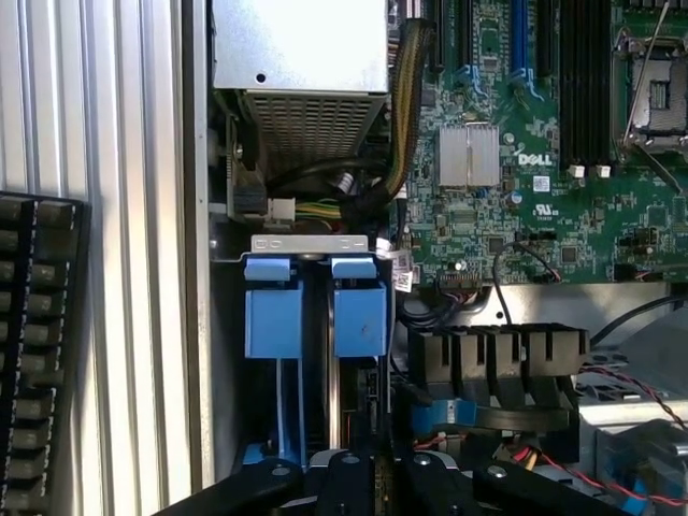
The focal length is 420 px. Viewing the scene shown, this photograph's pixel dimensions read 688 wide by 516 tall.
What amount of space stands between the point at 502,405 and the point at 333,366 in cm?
11.6

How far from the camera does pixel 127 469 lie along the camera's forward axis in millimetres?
312

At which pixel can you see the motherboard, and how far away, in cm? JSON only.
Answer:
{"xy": [516, 216], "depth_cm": 30.9}

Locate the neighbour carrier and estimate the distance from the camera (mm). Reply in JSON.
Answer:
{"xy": [274, 321], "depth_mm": 159}

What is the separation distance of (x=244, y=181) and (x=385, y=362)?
101 mm

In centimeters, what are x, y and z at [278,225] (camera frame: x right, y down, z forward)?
(-3.2, -1.9, 21.2)

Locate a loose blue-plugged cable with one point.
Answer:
(435,414)

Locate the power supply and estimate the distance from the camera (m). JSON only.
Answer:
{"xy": [299, 47], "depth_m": 0.148}

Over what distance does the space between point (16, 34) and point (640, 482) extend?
459mm

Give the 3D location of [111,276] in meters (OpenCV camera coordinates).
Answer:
(-0.168, 0.010, 0.304)

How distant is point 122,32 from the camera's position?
0.981ft

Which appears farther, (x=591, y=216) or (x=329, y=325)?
(x=591, y=216)

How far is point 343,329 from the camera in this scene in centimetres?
16.2

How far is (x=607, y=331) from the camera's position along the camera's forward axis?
288 mm

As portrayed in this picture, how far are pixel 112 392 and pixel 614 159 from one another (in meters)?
0.40

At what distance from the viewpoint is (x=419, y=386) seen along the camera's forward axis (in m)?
0.24

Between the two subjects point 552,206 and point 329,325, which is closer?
point 329,325

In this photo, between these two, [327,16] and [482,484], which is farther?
[327,16]

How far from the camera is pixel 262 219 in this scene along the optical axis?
7.86 inches

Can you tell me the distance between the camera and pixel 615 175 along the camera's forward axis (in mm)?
297

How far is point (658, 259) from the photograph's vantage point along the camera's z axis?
1.054 feet
